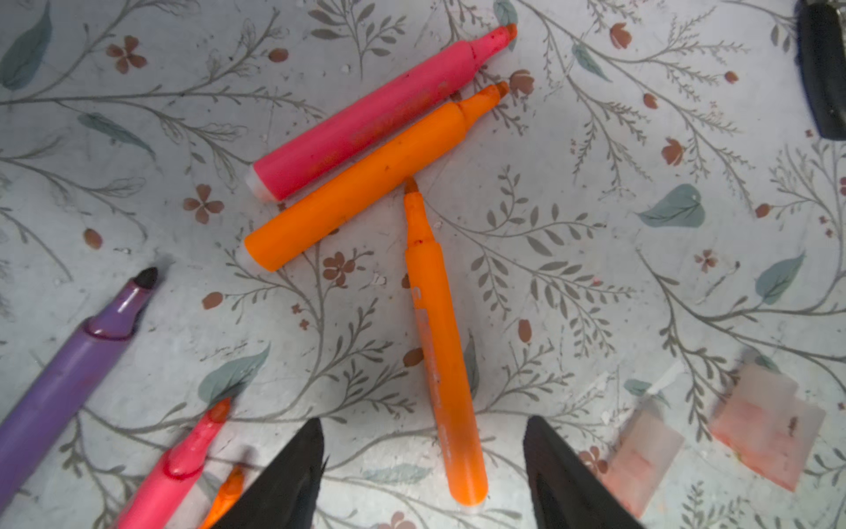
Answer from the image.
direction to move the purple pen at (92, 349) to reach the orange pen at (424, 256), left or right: right
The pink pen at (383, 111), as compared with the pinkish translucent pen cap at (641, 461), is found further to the left in the image.
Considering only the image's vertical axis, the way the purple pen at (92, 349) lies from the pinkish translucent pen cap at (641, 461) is up.
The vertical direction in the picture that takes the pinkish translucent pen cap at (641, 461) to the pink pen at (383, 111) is up.
